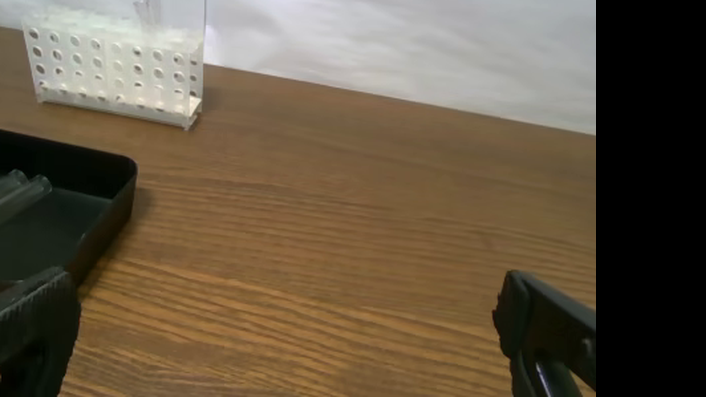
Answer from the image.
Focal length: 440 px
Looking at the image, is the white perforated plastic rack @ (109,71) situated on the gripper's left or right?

Left, judging by the image.

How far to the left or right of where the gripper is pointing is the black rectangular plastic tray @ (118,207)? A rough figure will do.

It's 5 in left.

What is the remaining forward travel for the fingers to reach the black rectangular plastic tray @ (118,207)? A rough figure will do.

Around 7 in to go.

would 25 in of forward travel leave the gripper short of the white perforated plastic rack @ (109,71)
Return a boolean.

false

